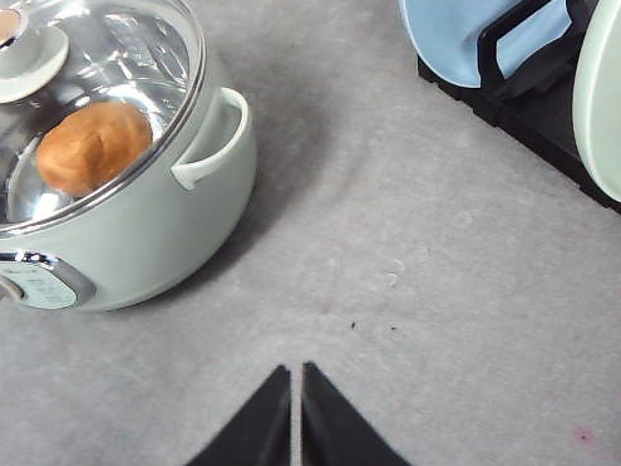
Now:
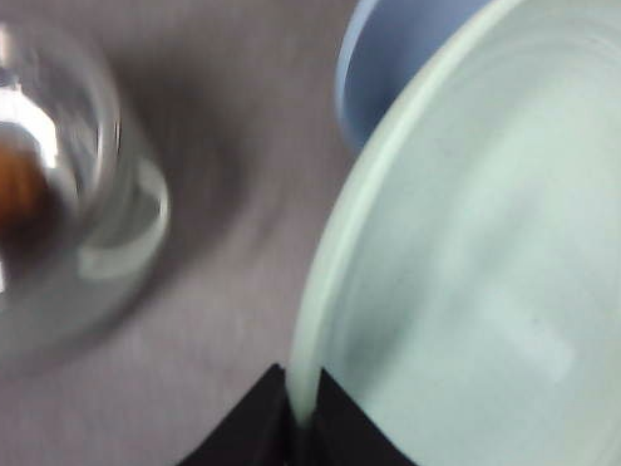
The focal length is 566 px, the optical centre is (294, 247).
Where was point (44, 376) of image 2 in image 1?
[155, 315]
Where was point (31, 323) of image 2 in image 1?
[137, 229]
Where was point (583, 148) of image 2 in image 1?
out of view
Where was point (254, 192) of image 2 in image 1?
[339, 143]
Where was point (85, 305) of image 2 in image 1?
[184, 222]
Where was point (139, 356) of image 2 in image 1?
[239, 291]
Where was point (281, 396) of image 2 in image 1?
on the gripper
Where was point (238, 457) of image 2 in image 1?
on the gripper
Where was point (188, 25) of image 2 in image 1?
[273, 22]
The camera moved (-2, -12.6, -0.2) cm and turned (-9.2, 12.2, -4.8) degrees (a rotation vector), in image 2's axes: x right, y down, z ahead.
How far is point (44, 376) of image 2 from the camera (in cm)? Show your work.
In image 1: (155, 315)
Lens distortion: small
Without the rotation = (155, 315) rotated by (9.2, -12.2, 4.8) degrees = (17, 207)
Shift in y = 207 − 376 = -169 px
Pixels from centre = 207 − 247 = -40 px
Depth = (focal length × move down − pixels from centre × move ahead) ÷ shift = (566 × (-12.6) − (-40) × (-0.2)) ÷ (-169) = (-7131.6 − 8) ÷ (-169) = -7139.6 ÷ (-169) = 42.2 cm
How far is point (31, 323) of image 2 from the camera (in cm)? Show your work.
In image 1: (137, 229)
Lens distortion: small
Without the rotation = (137, 229) rotated by (9.2, -12.2, 4.8) degrees = (-2, 111)
Shift in y = 111 − 323 = -212 px
Pixels from centre = 111 − 247 = -136 px
Depth = (focal length × move down − pixels from centre × move ahead) ÷ shift = (566 × (-12.6) − (-136) × (-0.2)) ÷ (-212) = (-7131.6 − 27.2) ÷ (-212) = -7158.8 ÷ (-212) = 33.8 cm
